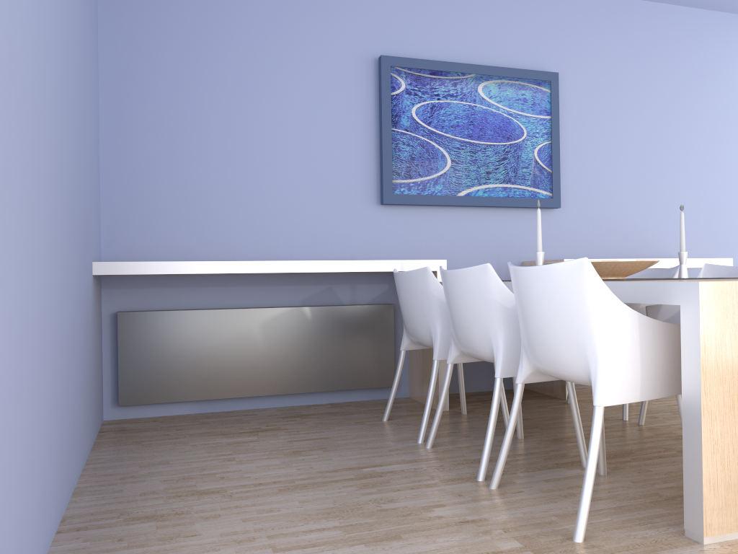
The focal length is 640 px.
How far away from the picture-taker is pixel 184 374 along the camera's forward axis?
3496 millimetres

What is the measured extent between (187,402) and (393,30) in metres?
2.55

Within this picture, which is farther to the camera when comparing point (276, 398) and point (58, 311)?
point (276, 398)

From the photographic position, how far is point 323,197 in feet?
12.6

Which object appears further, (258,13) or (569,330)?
(258,13)

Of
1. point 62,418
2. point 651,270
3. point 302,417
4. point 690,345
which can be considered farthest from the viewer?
point 651,270

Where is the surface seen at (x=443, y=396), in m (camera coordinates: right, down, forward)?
(0.32, 0.52, 2.78)

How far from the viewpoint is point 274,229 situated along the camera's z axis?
3.74m

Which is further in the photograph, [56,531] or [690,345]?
[56,531]

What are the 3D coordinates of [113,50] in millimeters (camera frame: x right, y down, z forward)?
(-1389, -1228, 3474)

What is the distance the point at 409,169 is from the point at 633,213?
1.74 m

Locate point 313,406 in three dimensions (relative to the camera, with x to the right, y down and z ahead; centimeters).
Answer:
(-32, 76, 374)

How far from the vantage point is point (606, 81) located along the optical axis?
4.46 meters

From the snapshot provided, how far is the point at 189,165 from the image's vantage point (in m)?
3.59

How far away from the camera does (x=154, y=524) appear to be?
1950 mm

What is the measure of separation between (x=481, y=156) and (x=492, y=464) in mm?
2182

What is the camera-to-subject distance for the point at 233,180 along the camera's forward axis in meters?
3.67

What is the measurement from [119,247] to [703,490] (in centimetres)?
295

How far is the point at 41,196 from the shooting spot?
5.73 feet

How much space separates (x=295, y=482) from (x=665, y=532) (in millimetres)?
1231

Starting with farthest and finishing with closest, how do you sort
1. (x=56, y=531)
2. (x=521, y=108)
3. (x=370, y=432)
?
(x=521, y=108) > (x=370, y=432) > (x=56, y=531)

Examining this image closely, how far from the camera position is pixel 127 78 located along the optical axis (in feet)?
11.5

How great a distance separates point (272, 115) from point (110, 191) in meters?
1.00
